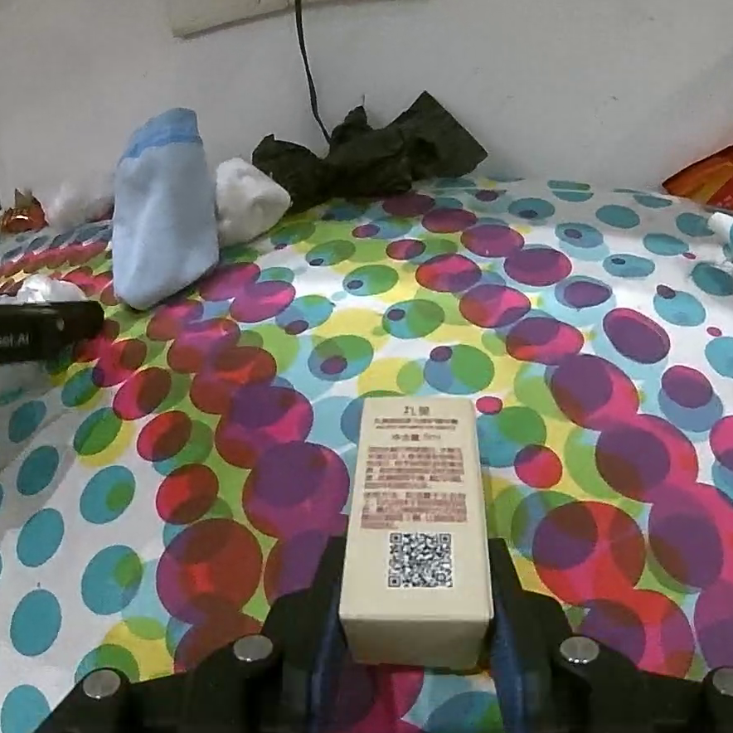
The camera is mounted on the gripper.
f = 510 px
**Depth to the black crumpled bag, please. Answer in cm. Round it. Answer in JSON.**
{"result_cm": 25}

**Ignore everything else; how wide is the small beige box? Answer in cm. Round it. Answer in JSON.**
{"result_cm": 3}

**Give an estimate of the distance between the white sock seen at (249, 196) and the cloth seen at (672, 424). Answer in cm. Round it. Answer in JSON.**
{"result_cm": 21}

